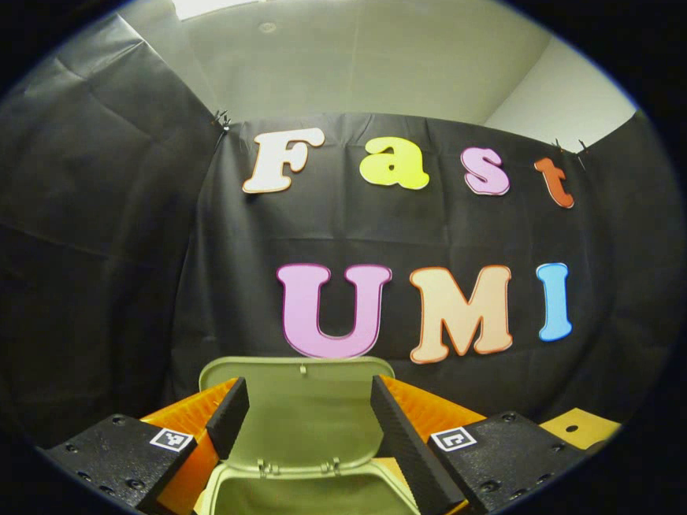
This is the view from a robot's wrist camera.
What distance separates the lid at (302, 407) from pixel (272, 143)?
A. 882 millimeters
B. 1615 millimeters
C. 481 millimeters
A. 882 millimeters
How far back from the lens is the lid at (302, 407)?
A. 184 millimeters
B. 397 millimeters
A. 184 millimeters
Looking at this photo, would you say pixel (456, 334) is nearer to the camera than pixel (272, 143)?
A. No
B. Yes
B. Yes
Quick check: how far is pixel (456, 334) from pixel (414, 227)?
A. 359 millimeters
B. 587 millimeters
A. 359 millimeters
